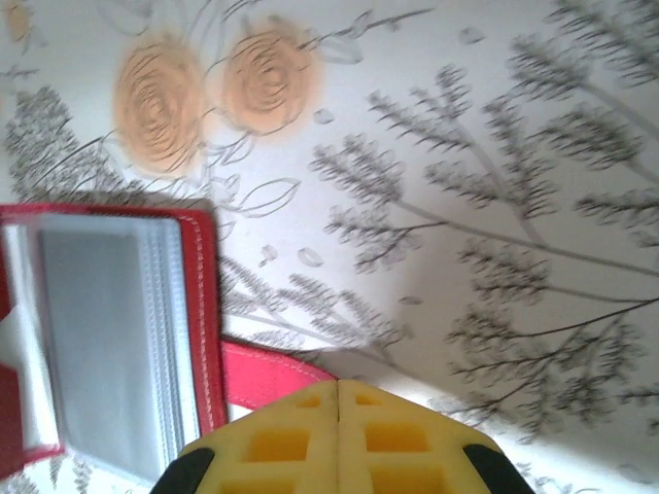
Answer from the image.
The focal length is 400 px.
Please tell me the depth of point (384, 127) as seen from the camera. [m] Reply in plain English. Point (384, 127) lies at roughly 0.095m from the camera.
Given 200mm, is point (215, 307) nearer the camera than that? Yes
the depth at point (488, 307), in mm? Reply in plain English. Point (488, 307) is at a depth of 91mm.
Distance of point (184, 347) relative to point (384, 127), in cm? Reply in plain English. Measured in 3D, the distance from point (384, 127) to point (184, 347) is 9.0cm.
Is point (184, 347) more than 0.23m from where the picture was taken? No
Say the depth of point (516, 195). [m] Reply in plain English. From the viewpoint of this photo, point (516, 195) is 0.085m away.
